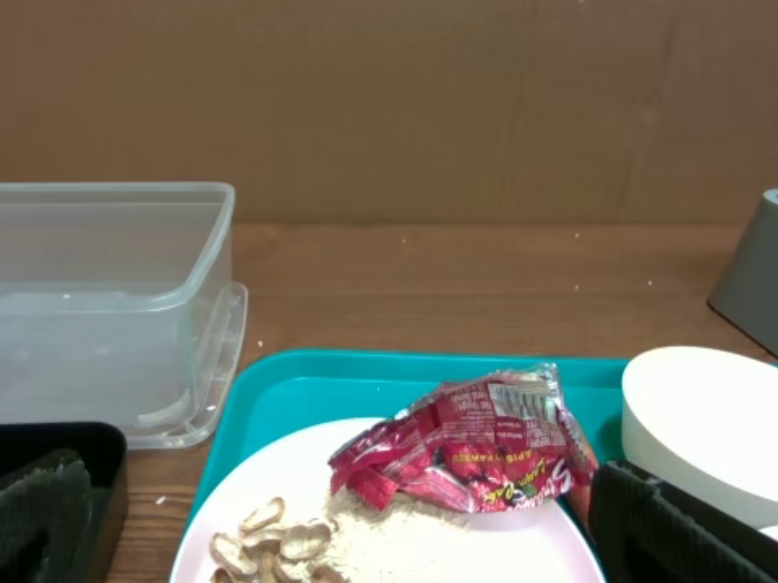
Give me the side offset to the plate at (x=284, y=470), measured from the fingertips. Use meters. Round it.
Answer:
left by 0.03
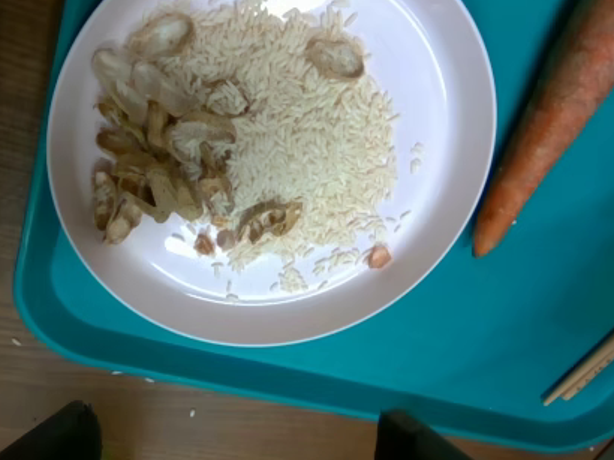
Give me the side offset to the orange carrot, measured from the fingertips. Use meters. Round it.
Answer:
right by 0.14
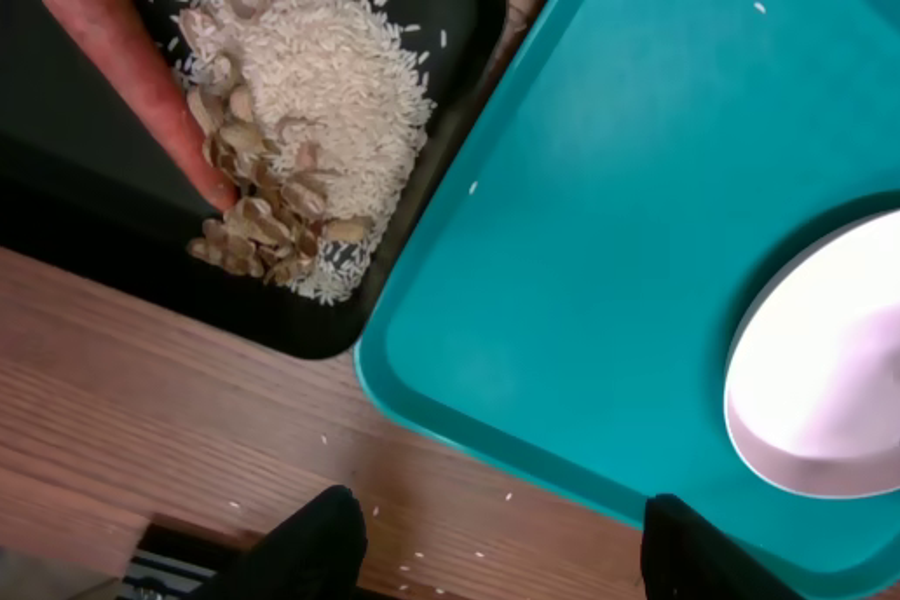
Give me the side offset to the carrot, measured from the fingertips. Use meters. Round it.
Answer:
left by 0.14
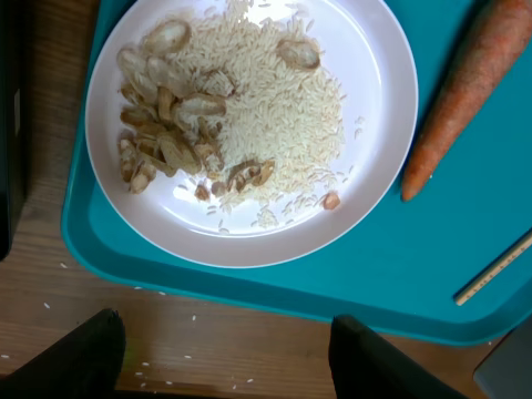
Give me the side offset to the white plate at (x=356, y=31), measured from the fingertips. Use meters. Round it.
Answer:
right by 0.07
